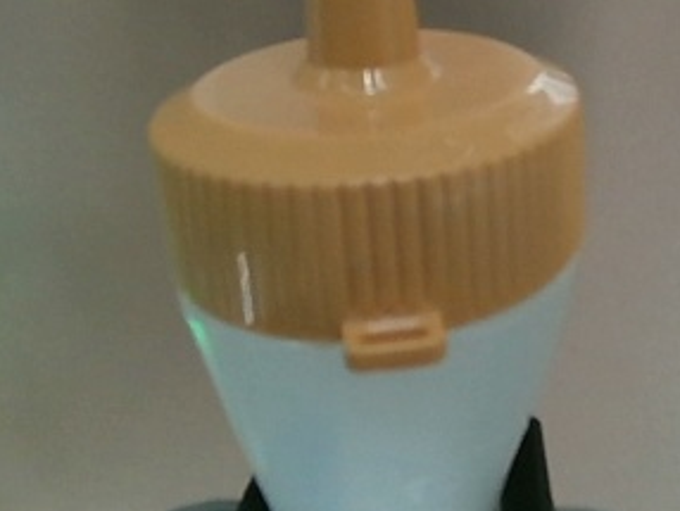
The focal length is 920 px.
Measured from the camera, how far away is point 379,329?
0.315ft

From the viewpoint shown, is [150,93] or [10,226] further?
[10,226]

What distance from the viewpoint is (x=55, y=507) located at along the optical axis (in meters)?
0.519

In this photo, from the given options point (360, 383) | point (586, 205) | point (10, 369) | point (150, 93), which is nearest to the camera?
point (360, 383)

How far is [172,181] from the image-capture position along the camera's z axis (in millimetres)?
102

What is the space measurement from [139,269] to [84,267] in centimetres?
2.5

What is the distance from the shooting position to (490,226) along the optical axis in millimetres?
94

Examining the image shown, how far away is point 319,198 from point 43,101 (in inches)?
10.82

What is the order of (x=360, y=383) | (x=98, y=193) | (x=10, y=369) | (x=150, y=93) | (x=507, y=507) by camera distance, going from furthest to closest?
(x=10, y=369) → (x=98, y=193) → (x=150, y=93) → (x=507, y=507) → (x=360, y=383)

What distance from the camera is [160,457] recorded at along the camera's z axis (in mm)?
463

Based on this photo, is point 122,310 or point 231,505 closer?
point 231,505

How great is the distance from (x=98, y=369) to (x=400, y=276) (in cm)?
36.0

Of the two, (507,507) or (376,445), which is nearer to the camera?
(376,445)

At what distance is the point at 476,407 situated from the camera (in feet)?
0.349

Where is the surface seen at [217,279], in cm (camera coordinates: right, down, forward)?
(-1.3, 0.2, 10.0)

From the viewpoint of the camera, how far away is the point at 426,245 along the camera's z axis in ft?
0.304

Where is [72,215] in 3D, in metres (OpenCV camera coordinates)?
(-0.102, -0.017, 0.375)

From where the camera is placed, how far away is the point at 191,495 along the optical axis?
0.477m

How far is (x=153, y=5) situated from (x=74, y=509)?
0.309 metres

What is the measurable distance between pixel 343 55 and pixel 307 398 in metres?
0.038

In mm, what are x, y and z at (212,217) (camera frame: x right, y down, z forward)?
(-13, -4, 98)

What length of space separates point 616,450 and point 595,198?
0.410 feet

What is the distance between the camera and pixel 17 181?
37.2 centimetres
